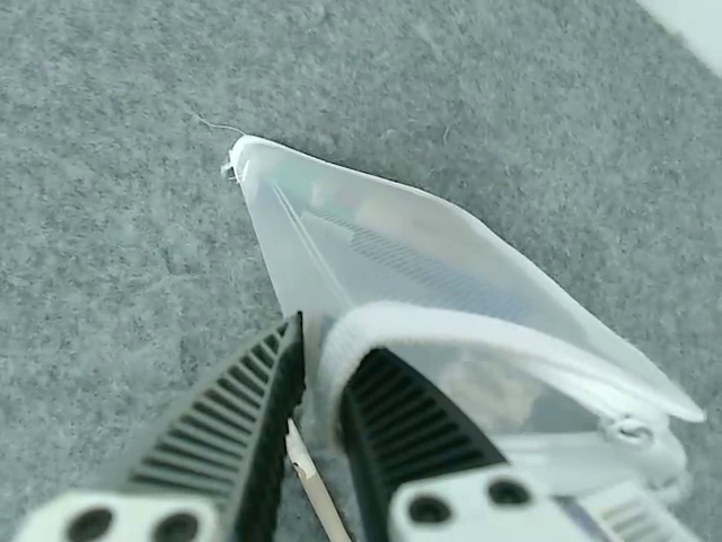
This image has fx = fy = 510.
Distance of the surface at (20, 344) from the lens?
Estimated at 263 mm.
Quick one: depth of the surface at (337, 106)?
Somewhere near 334 mm.
i need the depth for the surface at (68, 305)
Approximately 271 mm.
